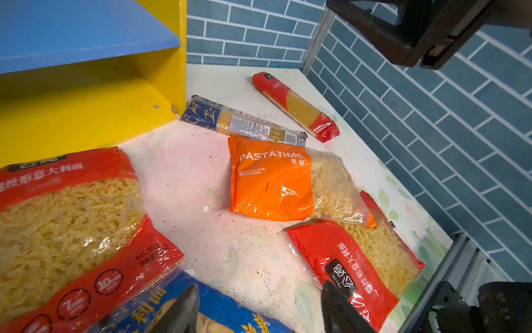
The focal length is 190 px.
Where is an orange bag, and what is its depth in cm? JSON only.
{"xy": [291, 183], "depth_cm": 33.8}
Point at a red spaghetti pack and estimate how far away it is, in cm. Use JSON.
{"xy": [331, 252], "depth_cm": 30.0}
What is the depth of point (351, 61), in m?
0.628
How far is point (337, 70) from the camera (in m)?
0.677
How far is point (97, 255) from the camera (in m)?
0.189
